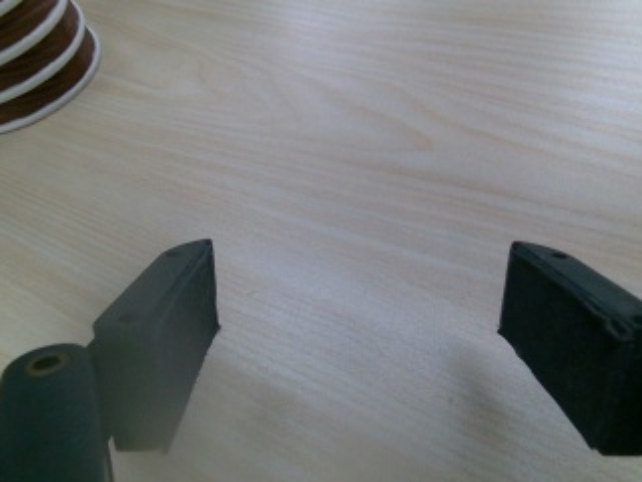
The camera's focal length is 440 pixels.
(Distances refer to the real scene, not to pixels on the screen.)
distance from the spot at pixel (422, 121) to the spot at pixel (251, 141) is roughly 2.7 inches
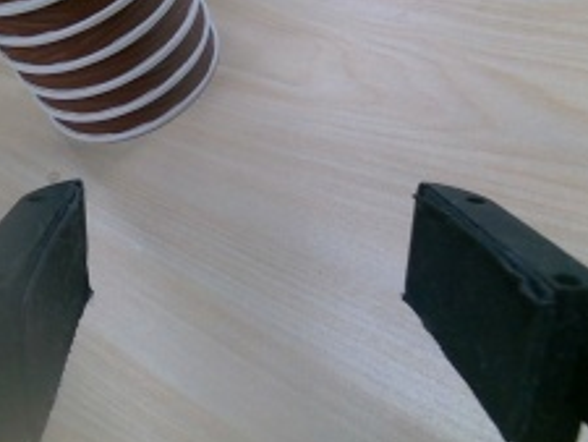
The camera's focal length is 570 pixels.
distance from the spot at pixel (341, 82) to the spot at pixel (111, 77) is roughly 3.5 inches
